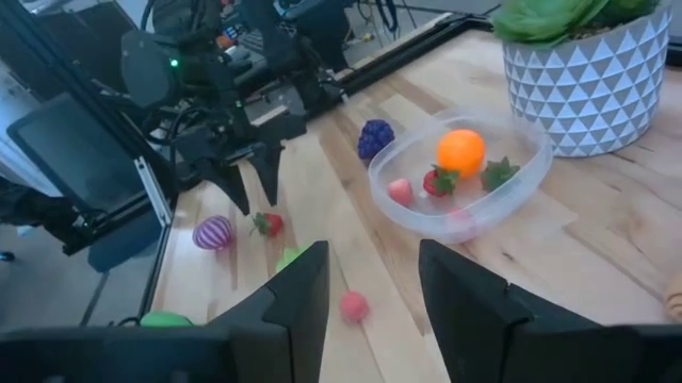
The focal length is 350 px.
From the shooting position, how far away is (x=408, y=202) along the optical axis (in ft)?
1.331

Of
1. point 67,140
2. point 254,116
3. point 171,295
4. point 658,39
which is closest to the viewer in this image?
point 658,39

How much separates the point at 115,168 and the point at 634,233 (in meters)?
2.116

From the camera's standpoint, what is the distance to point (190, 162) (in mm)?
428

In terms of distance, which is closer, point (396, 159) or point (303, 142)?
point (396, 159)

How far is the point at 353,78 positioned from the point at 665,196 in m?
0.610

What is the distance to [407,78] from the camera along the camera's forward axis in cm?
68.6

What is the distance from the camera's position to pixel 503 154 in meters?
0.408

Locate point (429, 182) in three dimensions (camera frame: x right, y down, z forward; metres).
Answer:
(0.099, -0.013, 0.390)

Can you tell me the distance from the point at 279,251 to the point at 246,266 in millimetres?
51

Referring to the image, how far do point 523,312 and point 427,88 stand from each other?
23.97 inches

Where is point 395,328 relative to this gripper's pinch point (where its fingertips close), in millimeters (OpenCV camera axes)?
(38, 101, 198)

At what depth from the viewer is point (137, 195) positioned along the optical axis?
785 millimetres

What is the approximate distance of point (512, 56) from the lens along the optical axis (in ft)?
1.106

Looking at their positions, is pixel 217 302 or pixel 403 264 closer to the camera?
pixel 403 264

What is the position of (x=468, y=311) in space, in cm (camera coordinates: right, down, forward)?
(2.7, 2.5, 7.2)

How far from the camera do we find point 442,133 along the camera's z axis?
0.480m

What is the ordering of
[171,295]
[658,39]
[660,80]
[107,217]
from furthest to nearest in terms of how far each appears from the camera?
[107,217] → [171,295] → [660,80] → [658,39]

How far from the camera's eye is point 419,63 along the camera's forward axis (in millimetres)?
718

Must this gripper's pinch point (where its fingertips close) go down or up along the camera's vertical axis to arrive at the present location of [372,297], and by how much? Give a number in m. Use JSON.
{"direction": "down", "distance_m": 0.084}

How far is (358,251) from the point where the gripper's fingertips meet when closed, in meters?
0.291

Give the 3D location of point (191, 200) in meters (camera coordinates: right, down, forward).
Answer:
(-0.305, 0.014, 0.699)

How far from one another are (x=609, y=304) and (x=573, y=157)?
0.559 ft

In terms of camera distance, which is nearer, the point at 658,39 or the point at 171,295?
the point at 658,39

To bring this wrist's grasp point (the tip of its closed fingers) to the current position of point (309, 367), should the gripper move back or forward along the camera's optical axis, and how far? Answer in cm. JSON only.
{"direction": "back", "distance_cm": 3.5}

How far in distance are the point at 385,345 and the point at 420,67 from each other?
22.46 inches

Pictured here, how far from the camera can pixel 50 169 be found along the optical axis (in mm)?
1655
